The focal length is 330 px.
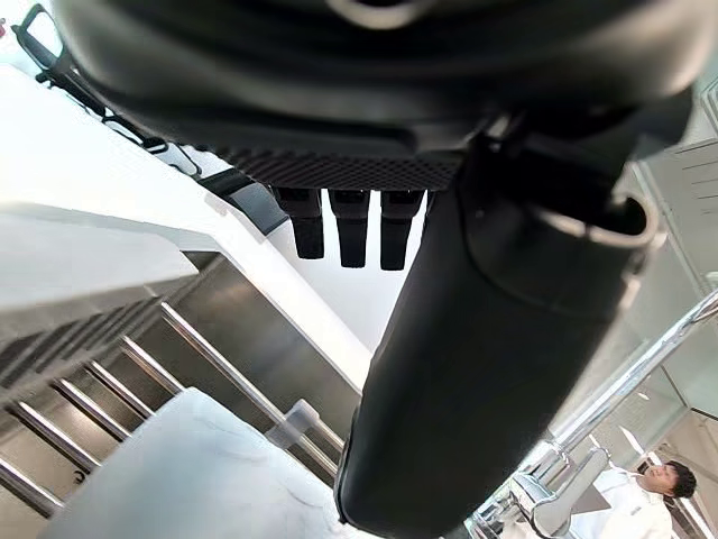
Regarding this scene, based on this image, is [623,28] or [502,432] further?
[502,432]

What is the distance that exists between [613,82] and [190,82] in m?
0.052

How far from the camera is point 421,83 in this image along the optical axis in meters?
0.041

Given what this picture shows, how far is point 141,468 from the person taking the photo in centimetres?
9.4

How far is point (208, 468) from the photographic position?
0.103m

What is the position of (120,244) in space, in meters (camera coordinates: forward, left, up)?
(0.153, 0.116, 0.018)

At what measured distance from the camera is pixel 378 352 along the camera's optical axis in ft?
0.223

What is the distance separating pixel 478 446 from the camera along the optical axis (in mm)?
62

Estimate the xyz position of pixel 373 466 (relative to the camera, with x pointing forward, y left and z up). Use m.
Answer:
(0.070, 0.000, -0.038)

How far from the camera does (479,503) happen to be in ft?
0.234

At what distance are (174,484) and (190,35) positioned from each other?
0.353 feet

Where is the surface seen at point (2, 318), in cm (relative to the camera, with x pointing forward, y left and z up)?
(7.7, 8.7, -0.8)

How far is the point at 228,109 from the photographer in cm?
4.6

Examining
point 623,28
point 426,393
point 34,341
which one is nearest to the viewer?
point 623,28

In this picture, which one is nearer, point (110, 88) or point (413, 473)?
point (110, 88)

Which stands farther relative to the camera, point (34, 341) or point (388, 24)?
point (34, 341)

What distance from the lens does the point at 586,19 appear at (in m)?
0.036

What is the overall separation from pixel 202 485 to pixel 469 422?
0.085m

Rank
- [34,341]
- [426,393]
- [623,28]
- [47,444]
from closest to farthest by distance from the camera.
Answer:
[623,28] → [426,393] → [34,341] → [47,444]

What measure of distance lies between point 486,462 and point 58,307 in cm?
12.1

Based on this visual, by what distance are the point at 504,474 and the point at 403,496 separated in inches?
0.89

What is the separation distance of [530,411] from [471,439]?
1.2cm

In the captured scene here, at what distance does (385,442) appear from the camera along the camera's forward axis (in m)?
0.066
